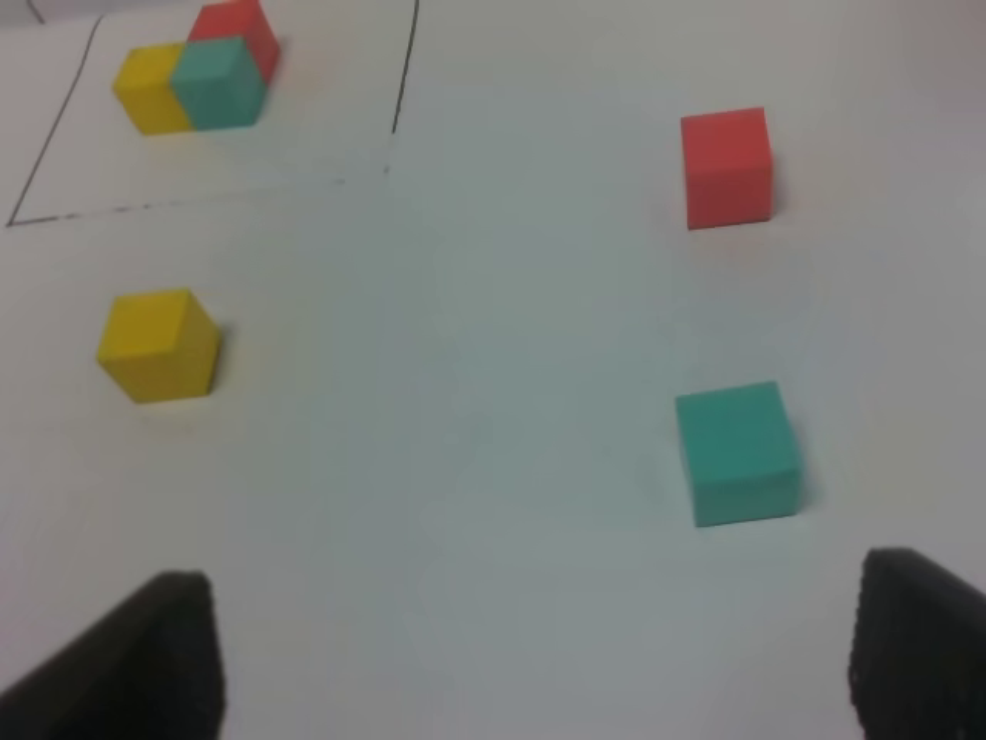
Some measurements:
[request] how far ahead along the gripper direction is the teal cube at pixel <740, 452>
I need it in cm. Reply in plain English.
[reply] Counting only the direction the gripper points, the teal cube at pixel <740, 452> is ahead of the jaw tips by 22.2 cm.
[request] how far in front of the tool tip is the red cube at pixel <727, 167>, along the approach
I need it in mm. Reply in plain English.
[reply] To be level with the red cube at pixel <727, 167>, the gripper must still advance 351 mm.
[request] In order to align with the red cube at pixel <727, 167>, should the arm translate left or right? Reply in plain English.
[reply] To bring the tool in line with the red cube at pixel <727, 167>, nudge it right.
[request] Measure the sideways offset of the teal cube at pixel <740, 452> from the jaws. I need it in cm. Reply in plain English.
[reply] The left/right displacement of the teal cube at pixel <740, 452> relative to the tool tip is 9.3 cm to the right.
